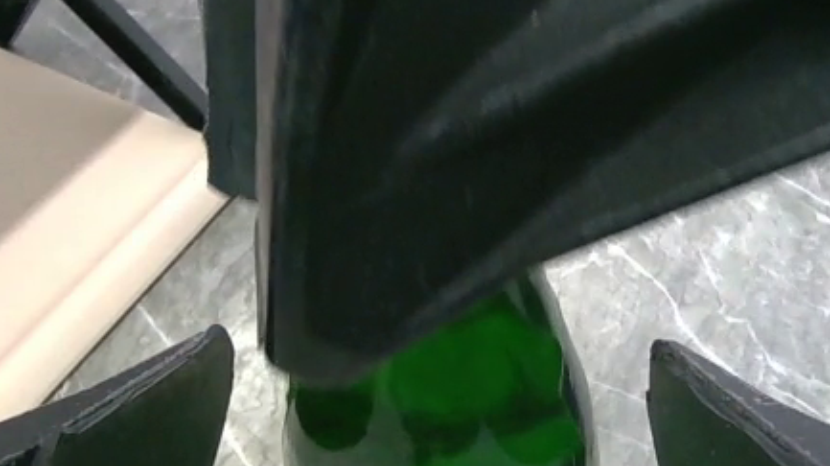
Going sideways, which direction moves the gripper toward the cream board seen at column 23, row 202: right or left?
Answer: Left.
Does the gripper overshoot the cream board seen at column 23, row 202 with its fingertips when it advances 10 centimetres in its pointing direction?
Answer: No.
